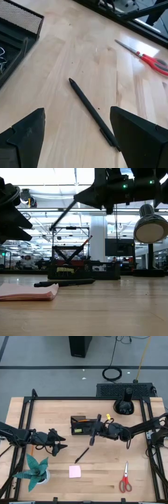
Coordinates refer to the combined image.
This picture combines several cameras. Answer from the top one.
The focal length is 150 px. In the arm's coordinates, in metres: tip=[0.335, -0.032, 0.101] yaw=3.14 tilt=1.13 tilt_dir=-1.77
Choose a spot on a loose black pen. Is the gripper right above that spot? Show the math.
Loose black pen: at (92, 112)
Where the gripper would land: (38, 155)
Gap right in the picture ≈ 0.080 m
Gap up in the picture ≈ 0.073 m
Picture right, in the arm's axes = (cos(yaw), sin(yaw)) = (cos(3.14), sin(3.14)) = (-1.000, 0.002)
Picture up, in the arm's axes = (-sin(yaw), cos(yaw)) = (-0.002, -1.000)
Move = gap right × picture right + gap up × picture up = 0.080 × (-1.000, 0.002) + 0.073 × (-0.002, -1.000) = (-0.080, -0.073) m
New position = tip + move = (0.335, -0.032) + (-0.080, -0.073) = (0.255, -0.105) m
Length of the move = √((-0.080)² + (-0.073)²) = 0.108 m
Lined up (within 0.02 m)? 0.108 ≥ 0.02, so no
